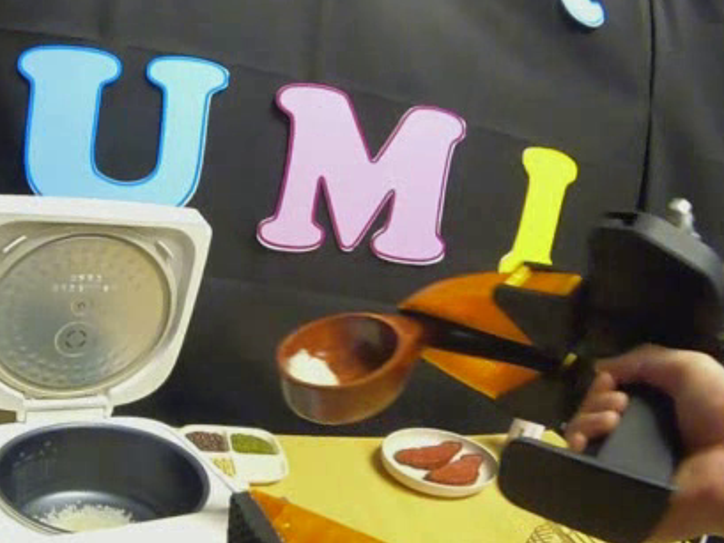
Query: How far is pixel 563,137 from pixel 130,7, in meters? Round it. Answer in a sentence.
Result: As the crow flies, pixel 563,137 to pixel 130,7 is 0.89 meters.
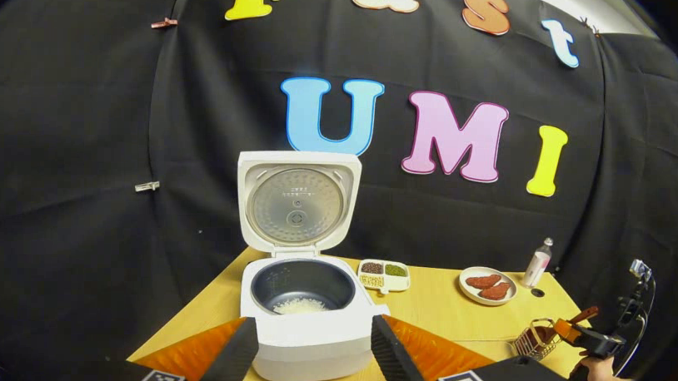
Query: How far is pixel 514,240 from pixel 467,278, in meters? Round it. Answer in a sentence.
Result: As the crow flies, pixel 514,240 to pixel 467,278 is 0.32 meters.
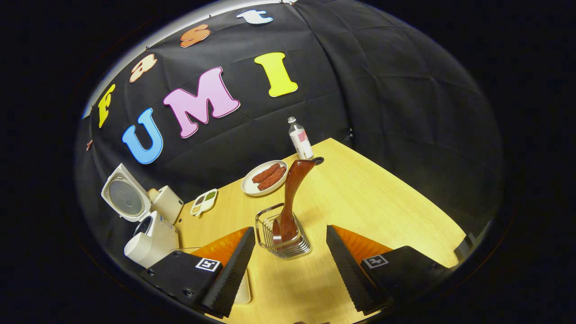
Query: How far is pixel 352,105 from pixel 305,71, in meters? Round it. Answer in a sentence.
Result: As the crow flies, pixel 352,105 to pixel 305,71 is 0.35 meters.
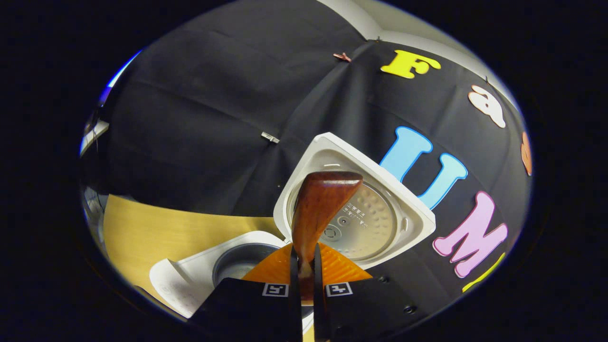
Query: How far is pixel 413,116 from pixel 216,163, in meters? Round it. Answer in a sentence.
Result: As the crow flies, pixel 413,116 to pixel 216,163 is 1.05 meters.
